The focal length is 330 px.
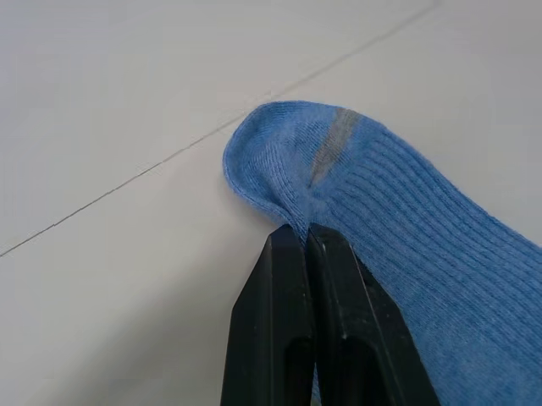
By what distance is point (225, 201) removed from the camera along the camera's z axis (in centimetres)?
12.3

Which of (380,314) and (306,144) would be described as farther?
(306,144)

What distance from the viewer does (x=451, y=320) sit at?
0.100 meters

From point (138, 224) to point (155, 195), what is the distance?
13 millimetres

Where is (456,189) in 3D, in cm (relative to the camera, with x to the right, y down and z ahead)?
(6.3, -0.4, 11.4)

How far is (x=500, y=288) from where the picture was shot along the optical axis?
10.4 cm

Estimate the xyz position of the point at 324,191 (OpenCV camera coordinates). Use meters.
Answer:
(0.019, -0.003, 0.115)

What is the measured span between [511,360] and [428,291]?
2.8cm

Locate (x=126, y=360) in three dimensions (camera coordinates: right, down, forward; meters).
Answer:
(-0.040, 0.045, 0.095)

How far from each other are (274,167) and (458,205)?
0.063m

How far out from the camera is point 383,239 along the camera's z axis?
10.9 cm

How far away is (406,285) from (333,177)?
1.65 inches

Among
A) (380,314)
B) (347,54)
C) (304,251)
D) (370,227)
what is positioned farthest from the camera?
(347,54)

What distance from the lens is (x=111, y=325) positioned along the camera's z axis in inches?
4.02

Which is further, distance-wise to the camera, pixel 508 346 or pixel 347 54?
pixel 347 54

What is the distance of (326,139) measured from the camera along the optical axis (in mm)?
119

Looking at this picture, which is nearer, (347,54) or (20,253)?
(20,253)

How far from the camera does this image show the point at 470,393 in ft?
0.297

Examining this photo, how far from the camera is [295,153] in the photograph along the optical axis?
116 millimetres

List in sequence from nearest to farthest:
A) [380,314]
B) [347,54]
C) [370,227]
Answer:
[380,314] < [370,227] < [347,54]

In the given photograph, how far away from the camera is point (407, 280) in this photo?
0.344ft

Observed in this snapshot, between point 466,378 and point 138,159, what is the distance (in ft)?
0.453

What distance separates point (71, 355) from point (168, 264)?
0.121 ft
